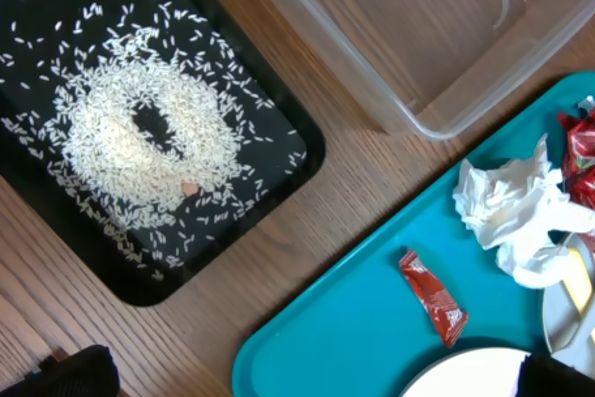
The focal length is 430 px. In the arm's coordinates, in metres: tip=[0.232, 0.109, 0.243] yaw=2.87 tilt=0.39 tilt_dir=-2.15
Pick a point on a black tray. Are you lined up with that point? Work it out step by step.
Black tray: at (277, 148)
Spot straight below the gripper: (278, 233)
Offset right in the picture ≈ -0.001 m
Offset up in the picture ≈ 0.068 m
Picture right, in the arm's axes = (cos(yaw), sin(yaw)) = (cos(2.87), sin(2.87)) = (-0.963, 0.268)
Picture up, in the arm's axes = (-sin(yaw), cos(yaw)) = (-0.268, -0.963)
Move = offset right * picture right + offset up * picture up = -0.001 * (-0.963, 0.268) + 0.068 * (-0.268, -0.963) = (-0.017, -0.066) m
Goal = tip + move = (0.232, 0.109) + (-0.017, -0.066) = (0.215, 0.043) m
Distance to move = sqrt((-0.017)^2 + (-0.066)^2) = 0.068 m
Lined up (within 0.02 m)? 0.068 >= 0.02, so no
